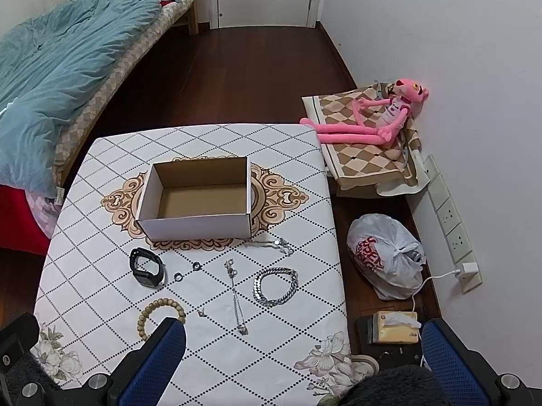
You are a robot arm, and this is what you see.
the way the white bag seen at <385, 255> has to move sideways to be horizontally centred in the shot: left.
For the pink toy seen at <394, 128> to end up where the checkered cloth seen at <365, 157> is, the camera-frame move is 83 millimeters to the left, 77 millimeters down and 88 millimeters forward.
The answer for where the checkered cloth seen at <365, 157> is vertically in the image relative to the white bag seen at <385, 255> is up.
